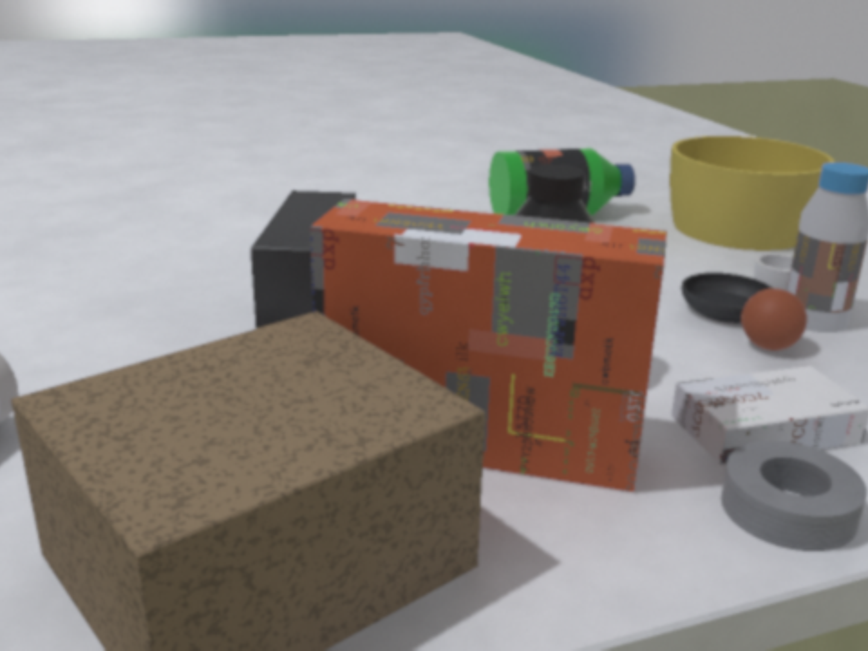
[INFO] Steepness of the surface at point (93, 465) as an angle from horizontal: 0 degrees
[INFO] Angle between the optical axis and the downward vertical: 65 degrees
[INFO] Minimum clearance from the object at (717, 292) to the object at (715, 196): 100 mm
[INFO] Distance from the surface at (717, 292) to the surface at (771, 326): 103 mm
